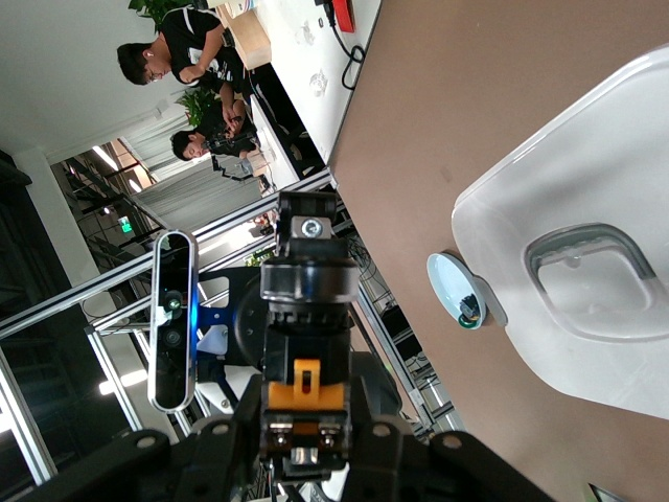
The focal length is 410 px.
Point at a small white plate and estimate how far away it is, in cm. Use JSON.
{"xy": [452, 279], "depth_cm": 89.9}
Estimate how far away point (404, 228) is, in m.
1.042
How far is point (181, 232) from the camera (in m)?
0.271
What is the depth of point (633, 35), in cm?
34.8
